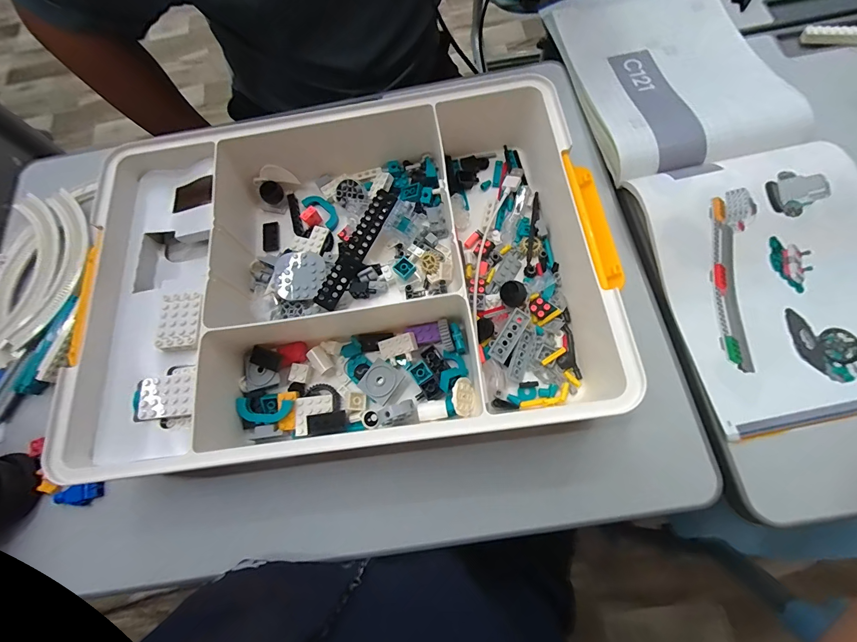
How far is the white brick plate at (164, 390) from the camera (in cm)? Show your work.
Endpoints: (134, 394), (194, 394)
True size ≈ 4.6 cm
Size in the image = 194 − 134 = 60 px
Focal length ≈ 370 px
Distance = focal length × true size / size in the image = 370 × 4.6 / 60 = 28.4 cm
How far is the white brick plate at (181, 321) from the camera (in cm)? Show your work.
Endpoints: (177, 293), (177, 350)
True size ≈ 4.6 cm
Size in the image = 350 − 293 = 57 px
Distance = focal length × true size / size in the image = 370 × 4.6 / 57 = 29.9 cm
